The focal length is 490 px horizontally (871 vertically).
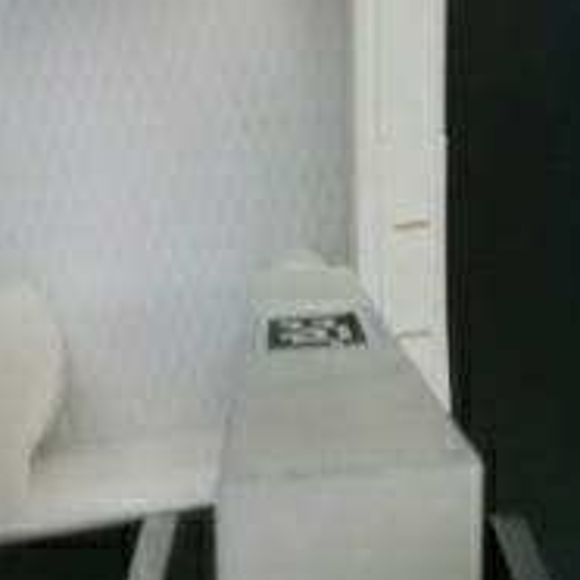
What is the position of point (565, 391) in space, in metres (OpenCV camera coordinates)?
(0.108, 0.022, 0.192)

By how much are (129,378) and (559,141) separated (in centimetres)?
17.0

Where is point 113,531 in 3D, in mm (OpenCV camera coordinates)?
(-70, 54, 198)

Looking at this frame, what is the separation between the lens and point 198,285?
185 mm

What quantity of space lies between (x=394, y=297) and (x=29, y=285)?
133 mm

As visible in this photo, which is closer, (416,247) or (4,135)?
(416,247)

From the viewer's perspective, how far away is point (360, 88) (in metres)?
0.155

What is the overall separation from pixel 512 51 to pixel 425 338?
7.3 centimetres

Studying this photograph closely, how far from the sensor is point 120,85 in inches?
7.05

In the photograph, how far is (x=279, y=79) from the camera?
17.8cm

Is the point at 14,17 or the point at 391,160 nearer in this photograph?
the point at 391,160

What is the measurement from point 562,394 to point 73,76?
196mm

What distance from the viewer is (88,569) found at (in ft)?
0.653

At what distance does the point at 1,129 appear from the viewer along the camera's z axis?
180 mm

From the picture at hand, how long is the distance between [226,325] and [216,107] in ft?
0.149

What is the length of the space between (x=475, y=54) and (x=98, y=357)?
0.154 meters

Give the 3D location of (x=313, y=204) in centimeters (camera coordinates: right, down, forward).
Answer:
(0.9, -1.8, 18.2)

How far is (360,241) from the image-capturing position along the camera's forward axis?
15.9 centimetres

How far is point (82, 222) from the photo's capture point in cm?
18.4

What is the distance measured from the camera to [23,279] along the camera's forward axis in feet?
0.609
